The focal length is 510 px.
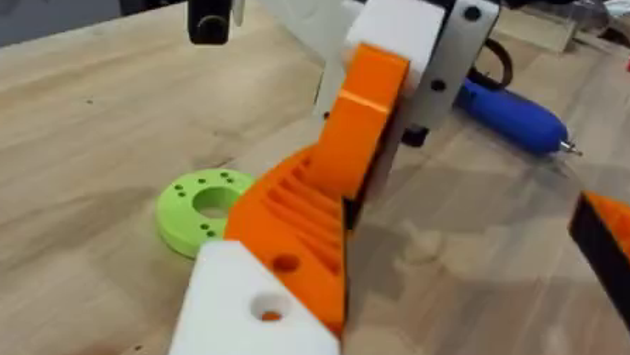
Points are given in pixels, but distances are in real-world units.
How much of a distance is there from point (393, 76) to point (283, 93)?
0.42m

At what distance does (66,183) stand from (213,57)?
0.27 m

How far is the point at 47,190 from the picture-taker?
1.339ft

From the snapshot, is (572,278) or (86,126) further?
(86,126)

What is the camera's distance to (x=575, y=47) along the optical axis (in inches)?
32.82

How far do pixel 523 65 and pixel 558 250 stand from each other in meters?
0.40

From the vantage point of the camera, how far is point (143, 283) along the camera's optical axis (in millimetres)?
347

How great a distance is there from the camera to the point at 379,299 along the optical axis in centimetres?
35.9

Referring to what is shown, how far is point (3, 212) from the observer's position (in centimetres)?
38.5

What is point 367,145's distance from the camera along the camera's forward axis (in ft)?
0.53

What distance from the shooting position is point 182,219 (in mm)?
373

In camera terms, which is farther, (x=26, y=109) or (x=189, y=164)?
(x=26, y=109)

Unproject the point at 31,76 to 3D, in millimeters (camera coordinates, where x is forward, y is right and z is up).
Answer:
(544, -292, 104)

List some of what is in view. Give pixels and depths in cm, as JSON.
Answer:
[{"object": "blue screwdriver", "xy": [513, 116], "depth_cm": 53.6}, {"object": "white holder", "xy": [243, 334], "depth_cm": 10.7}, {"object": "lime-green disc", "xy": [206, 206], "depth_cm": 40.5}]

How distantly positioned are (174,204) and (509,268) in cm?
26.4

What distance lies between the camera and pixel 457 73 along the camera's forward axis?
9.27 inches

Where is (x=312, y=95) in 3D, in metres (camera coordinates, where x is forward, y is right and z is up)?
(0.585, -0.003, 0.094)

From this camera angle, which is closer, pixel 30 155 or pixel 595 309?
pixel 595 309
